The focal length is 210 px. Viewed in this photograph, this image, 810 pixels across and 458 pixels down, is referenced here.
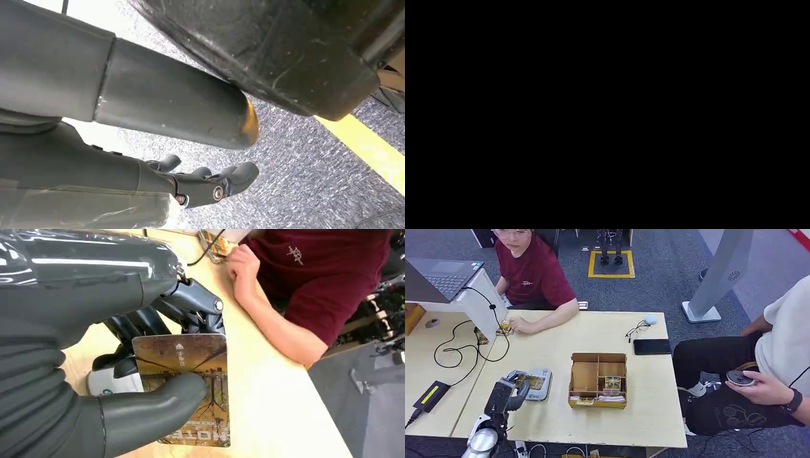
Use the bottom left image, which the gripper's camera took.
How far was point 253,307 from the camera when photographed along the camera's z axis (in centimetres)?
35.2

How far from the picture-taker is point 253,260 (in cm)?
34.2

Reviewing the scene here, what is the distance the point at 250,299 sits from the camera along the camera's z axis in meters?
0.349
